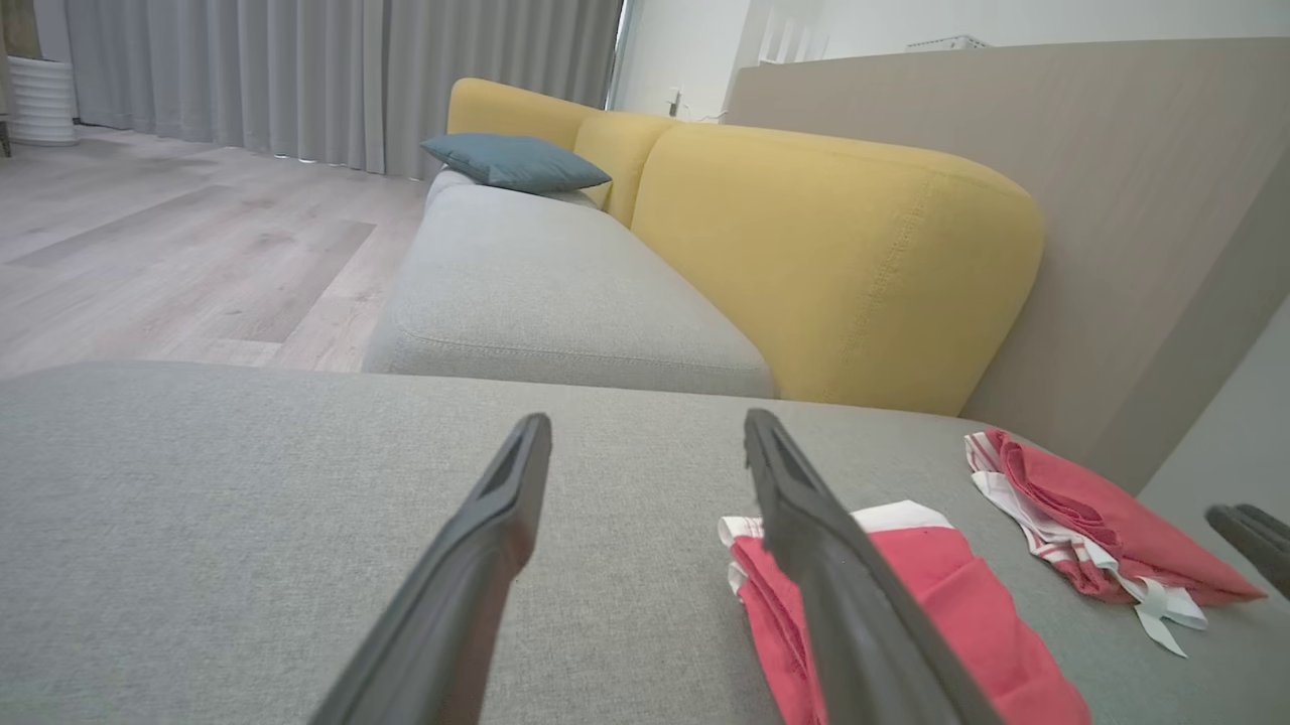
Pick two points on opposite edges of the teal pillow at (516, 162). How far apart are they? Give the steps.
Physical span ≈ 65.5 cm
Edges: (422, 146), (610, 178)
Span in the image = sqrt((610 - 422)^2 + (178 - 146)^2) = 191 px
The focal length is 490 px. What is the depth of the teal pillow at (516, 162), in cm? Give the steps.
Distance from the camera = focal length * physical span / span in the image = 490 * 65.5 / 191 = 168.0 cm
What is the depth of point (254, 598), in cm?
21.0
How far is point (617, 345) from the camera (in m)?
0.66
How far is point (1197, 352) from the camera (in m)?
0.62
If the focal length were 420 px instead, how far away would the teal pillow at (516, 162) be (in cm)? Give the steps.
Distance from the camera = focal length * physical span / span in the image = 420 * 65.5 / 191 = 144.0 cm
